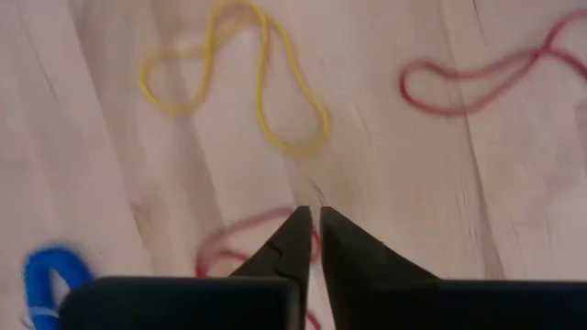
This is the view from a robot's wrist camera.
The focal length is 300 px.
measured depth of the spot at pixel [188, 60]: 16 cm
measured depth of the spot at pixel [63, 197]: 17 cm
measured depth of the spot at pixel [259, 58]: 15 cm
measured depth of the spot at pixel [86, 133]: 17 cm
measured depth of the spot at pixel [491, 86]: 14 cm
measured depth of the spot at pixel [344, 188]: 15 cm
